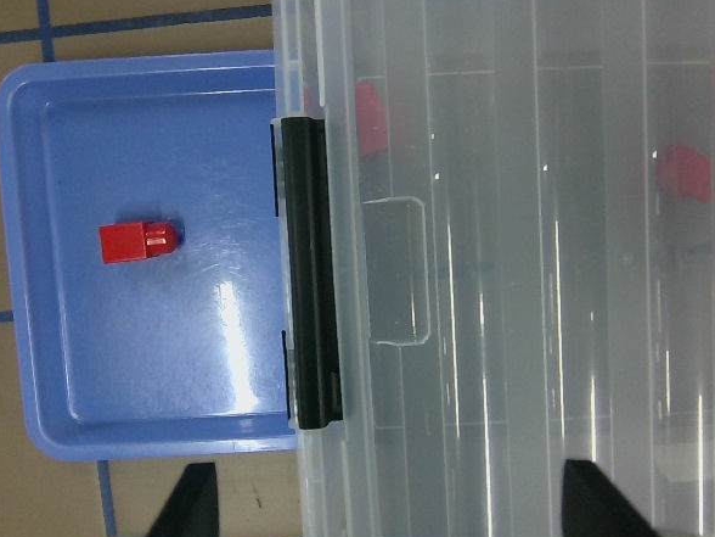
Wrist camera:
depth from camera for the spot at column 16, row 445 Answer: 19.9 in
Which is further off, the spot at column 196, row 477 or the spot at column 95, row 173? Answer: the spot at column 95, row 173
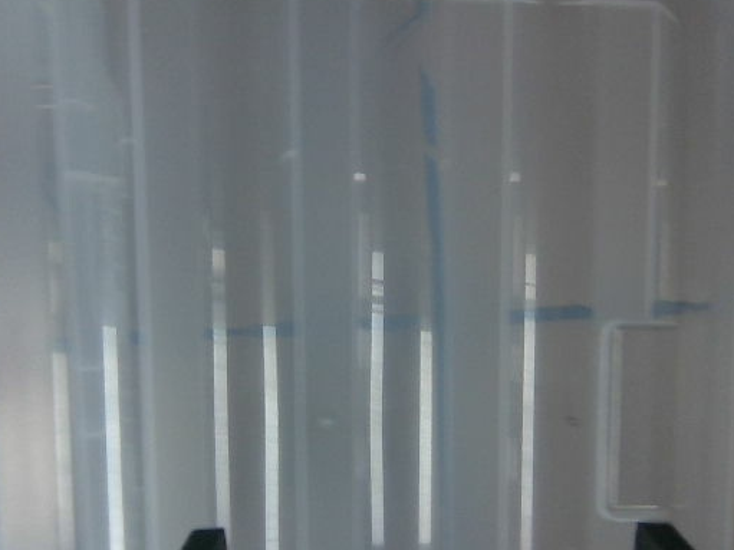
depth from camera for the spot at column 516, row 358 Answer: 18.2 in
